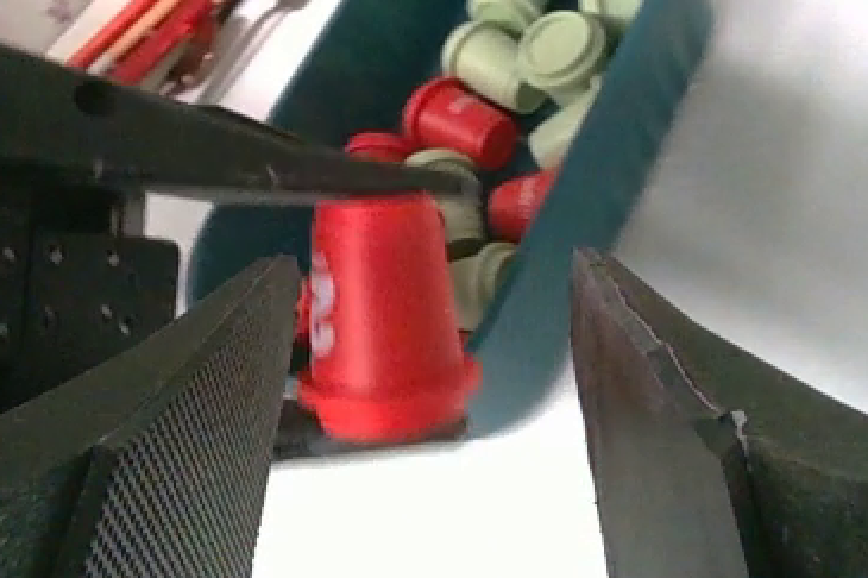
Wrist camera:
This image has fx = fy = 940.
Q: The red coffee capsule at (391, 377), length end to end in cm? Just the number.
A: 4.6
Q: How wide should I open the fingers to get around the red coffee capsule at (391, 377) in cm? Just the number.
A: 2.8
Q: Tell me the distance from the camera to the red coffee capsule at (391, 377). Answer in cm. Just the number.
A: 17.5
